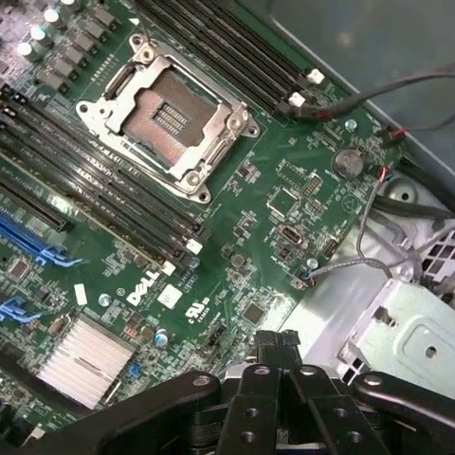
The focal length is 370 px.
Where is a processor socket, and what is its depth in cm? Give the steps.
Pixel: (160, 114)
Edges: (113, 77), (221, 159)
Span in pixels = sqrt((221 - 113)^2 + (159 - 77)^2) = 136 px
Real span ≈ 8.5 cm
Distance from the camera = focal length * real span / span in pixels = 370 * 8.5 / 136 = 23.1 cm
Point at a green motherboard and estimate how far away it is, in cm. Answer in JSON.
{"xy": [281, 212], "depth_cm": 26.0}
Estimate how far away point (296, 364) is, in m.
0.123
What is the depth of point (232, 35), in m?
0.247
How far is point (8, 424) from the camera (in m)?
0.237
